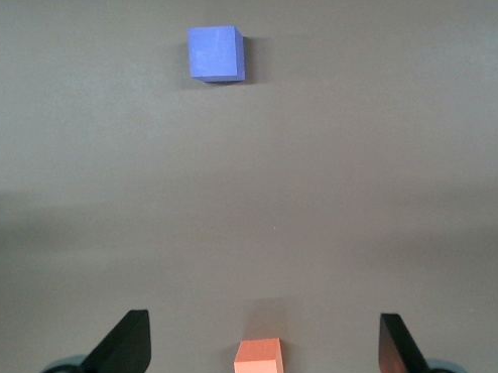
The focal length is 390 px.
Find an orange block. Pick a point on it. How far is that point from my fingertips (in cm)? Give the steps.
Where the fingertips would meet: pixel (268, 320), depth ≈ 16.4 cm
Orange block: pixel (259, 371), depth ≈ 54.4 cm
Forward = object depth − fingertip depth = 54.4 − 16.4 = 38.0 cm
Right of the fingertips ≈ -3.7 cm
Down from the fingertips ≈ 21.1 cm
Straight-line distance = √(forward² + right² + down²) = √(38.0² + (-3.7)² + 21.1²) = 43.6 cm
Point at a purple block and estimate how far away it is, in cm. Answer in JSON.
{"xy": [215, 51], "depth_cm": 48.2}
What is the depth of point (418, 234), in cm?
56.6
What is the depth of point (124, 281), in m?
0.594
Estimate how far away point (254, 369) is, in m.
0.544
